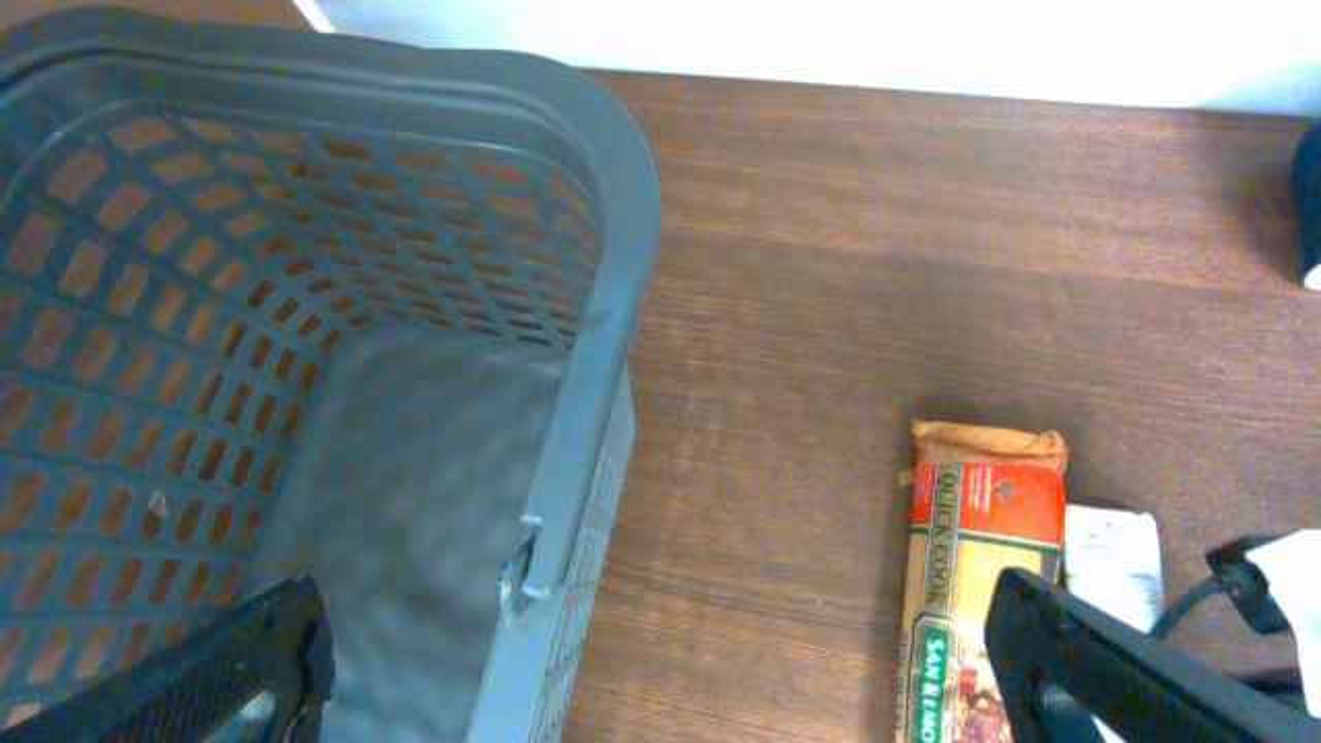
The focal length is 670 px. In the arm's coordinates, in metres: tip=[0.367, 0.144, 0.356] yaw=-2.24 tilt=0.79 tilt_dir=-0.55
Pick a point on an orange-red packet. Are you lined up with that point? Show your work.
Orange-red packet: pixel (987, 477)
Going straight down, the gripper lands at: (728, 604)
Gap right in the picture: about 0.161 m
Gap up in the picture: about 0.074 m
Picture right, in the arm's axes = (cos(yaw), sin(yaw)) = (cos(-2.24), sin(-2.24)) = (-0.620, -0.784)
Picture up, in the arm's axes = (-sin(yaw), cos(yaw)) = (0.784, -0.620)
Move = gap right * picture right + gap up * picture up = 0.161 * (-0.620, -0.784) + 0.074 * (0.784, -0.620) = (-0.042, -0.172) m
Goal = tip + move = (0.367, 0.144) + (-0.042, -0.172) = (0.325, -0.028) m
Distance to move = sqrt((-0.042)^2 + (-0.172)^2) = 0.177 m
Lined up (within 0.02 m)? 0.177 >= 0.02, so no
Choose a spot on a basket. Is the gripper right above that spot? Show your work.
Basket: pixel (327, 219)
Going straight down, the gripper lands at: (728, 604)
Gap right in the picture: about -0.205 m
Gap up in the picture: about 0.195 m
Picture right, in the arm's axes = (cos(yaw), sin(yaw)) = (cos(-2.24), sin(-2.24)) = (-0.620, -0.784)
Picture up, in the arm's axes = (-sin(yaw), cos(yaw)) = (0.784, -0.620)
Move = gap right * picture right + gap up * picture up = -0.205 * (-0.620, -0.784) + 0.195 * (0.784, -0.620) = (0.280, 0.040) m
Goal = tip + move = (0.367, 0.144) + (0.280, 0.040) = (0.647, 0.184) m
Distance to move = sqrt(0.280^2 + 0.040^2) = 0.283 m
Lined up (within 0.02 m)? 0.283 >= 0.02, so no
